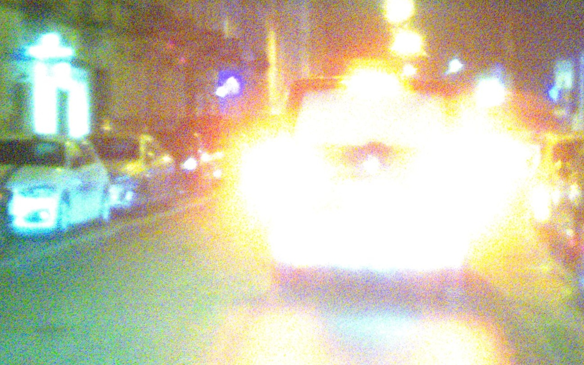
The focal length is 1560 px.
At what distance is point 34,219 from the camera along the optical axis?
67.7 feet

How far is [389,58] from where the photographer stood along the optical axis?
526 inches

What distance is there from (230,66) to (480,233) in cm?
5311

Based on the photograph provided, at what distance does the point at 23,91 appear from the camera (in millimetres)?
34636

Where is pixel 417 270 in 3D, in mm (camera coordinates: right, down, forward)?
(1072, 749, 13335)

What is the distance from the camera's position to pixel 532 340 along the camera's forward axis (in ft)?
36.7

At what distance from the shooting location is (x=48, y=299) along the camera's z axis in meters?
13.4

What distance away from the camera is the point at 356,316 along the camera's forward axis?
13.2m

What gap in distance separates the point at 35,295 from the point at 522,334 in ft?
14.8

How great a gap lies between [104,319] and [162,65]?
4351 centimetres

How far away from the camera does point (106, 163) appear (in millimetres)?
23173

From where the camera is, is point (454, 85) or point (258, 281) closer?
point (454, 85)

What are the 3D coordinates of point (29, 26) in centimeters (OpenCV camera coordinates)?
(-582, -343, 3456)

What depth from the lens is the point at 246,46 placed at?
254 feet

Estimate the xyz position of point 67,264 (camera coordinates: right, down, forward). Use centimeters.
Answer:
(-238, 87, 1660)

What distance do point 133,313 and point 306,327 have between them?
164cm

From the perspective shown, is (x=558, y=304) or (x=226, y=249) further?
(x=226, y=249)

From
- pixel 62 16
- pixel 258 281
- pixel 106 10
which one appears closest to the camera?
pixel 258 281

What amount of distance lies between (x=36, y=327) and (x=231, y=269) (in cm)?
469

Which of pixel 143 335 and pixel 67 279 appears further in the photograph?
pixel 67 279

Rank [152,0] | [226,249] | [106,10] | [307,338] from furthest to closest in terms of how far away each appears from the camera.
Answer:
[152,0] > [106,10] > [226,249] > [307,338]

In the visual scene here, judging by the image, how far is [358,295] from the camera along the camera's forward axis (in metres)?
13.4

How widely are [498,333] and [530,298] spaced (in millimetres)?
2301
